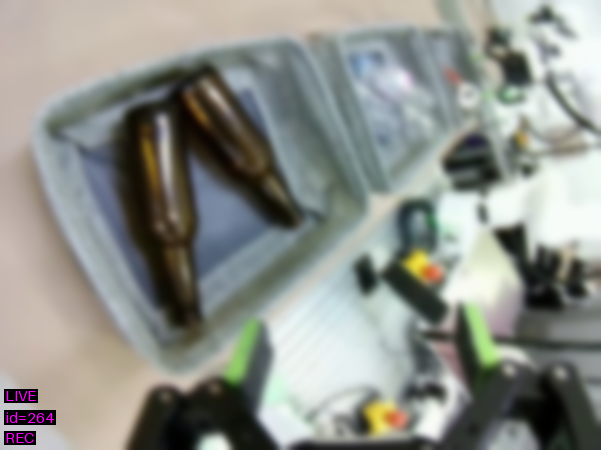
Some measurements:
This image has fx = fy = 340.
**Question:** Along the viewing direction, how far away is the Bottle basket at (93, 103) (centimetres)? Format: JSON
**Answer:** {"estimate_cm": 21.3}

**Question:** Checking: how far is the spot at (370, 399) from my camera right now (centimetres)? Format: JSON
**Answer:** {"estimate_cm": 74.0}

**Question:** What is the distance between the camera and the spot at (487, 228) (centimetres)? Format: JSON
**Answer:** {"estimate_cm": 85.4}

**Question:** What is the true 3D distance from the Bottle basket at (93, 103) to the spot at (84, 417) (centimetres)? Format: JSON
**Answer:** {"estimate_cm": 27.7}

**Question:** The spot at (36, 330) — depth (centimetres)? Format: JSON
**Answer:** {"estimate_cm": 22.0}

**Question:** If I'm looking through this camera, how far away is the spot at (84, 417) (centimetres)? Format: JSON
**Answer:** {"estimate_cm": 23.7}

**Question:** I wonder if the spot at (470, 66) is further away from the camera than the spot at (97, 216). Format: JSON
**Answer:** {"estimate": true}

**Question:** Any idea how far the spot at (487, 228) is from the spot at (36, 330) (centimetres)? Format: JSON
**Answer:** {"estimate_cm": 98.7}

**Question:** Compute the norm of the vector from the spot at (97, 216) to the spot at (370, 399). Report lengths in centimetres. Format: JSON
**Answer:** {"estimate_cm": 72.7}

